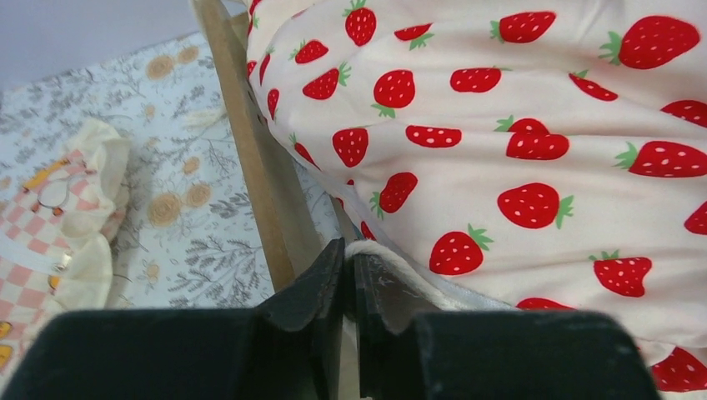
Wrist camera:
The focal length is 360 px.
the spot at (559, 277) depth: 10.6 cm
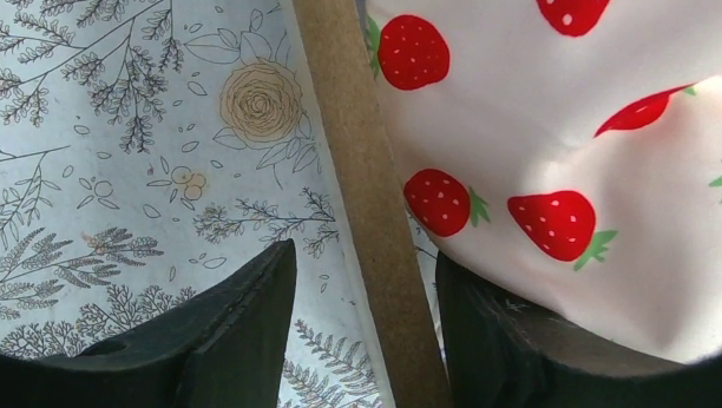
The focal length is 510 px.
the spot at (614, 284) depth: 9.8 cm
